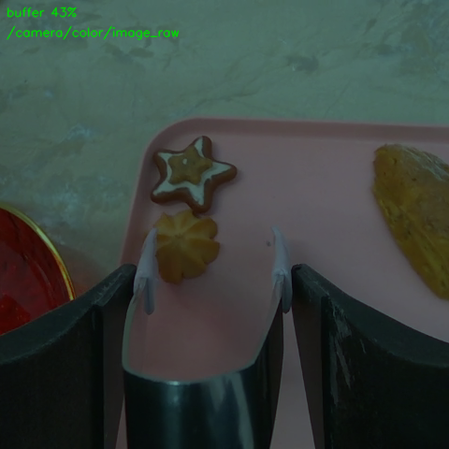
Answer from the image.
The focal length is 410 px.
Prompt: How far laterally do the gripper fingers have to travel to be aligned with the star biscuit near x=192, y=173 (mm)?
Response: 14 millimetres left.

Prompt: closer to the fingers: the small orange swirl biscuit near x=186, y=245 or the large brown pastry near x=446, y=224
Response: The small orange swirl biscuit.

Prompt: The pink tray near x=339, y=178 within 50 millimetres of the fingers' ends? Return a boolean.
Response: False

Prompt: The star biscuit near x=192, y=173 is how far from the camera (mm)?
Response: 236 millimetres.

